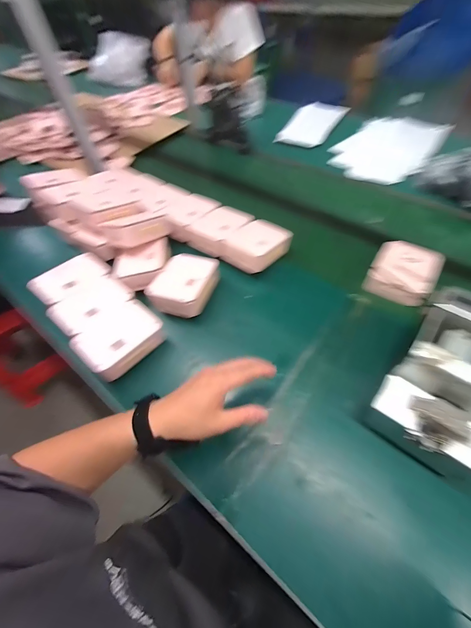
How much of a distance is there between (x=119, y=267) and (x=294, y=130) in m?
0.838

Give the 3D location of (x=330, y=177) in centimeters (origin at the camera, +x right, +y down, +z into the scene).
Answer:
(29.8, -42.8, 83.3)

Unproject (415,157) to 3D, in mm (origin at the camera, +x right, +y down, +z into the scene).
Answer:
(525, -455, 774)

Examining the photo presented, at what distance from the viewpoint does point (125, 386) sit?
483mm

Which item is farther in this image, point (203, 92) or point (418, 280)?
point (203, 92)

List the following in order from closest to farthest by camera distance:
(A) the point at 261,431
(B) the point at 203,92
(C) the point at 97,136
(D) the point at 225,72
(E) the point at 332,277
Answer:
(A) the point at 261,431
(E) the point at 332,277
(B) the point at 203,92
(C) the point at 97,136
(D) the point at 225,72

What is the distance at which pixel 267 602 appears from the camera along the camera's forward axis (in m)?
0.371

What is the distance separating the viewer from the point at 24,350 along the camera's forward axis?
55.64 inches

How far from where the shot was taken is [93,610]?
21.0 centimetres

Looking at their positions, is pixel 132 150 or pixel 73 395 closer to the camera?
pixel 132 150

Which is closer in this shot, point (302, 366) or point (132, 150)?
point (302, 366)

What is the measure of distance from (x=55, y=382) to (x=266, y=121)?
1.531m

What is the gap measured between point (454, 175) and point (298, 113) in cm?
67.7

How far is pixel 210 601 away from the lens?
1.221 feet

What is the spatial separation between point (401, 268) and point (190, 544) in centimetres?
61.4

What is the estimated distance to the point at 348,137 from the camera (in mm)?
904

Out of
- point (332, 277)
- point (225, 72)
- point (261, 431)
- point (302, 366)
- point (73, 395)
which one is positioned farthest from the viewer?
point (73, 395)

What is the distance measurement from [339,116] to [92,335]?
113.9 cm

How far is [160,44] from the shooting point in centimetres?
132.6

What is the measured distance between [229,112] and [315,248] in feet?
2.307

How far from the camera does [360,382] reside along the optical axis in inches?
17.65

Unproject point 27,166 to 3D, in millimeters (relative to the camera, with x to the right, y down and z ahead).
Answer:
(-770, -546, 984)

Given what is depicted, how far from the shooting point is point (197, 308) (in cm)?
52.1
